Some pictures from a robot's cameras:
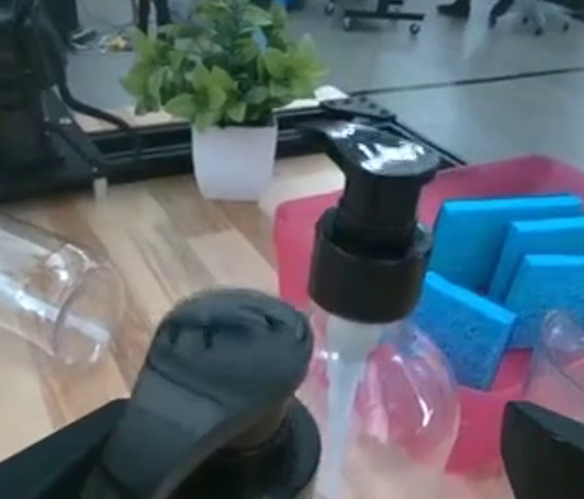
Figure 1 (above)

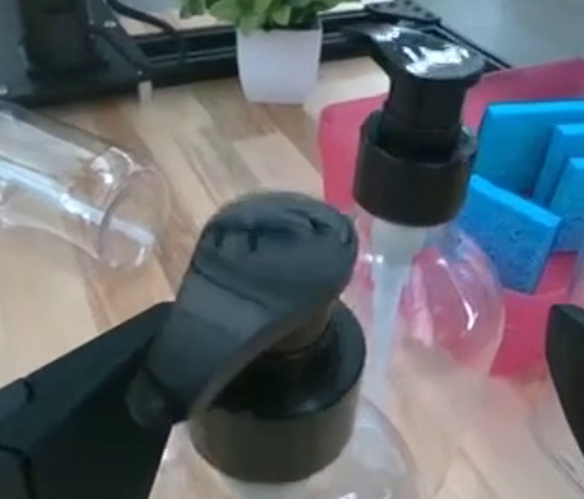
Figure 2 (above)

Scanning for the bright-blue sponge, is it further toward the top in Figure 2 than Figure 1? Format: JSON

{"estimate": "yes"}

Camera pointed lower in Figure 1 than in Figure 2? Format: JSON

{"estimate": "no"}

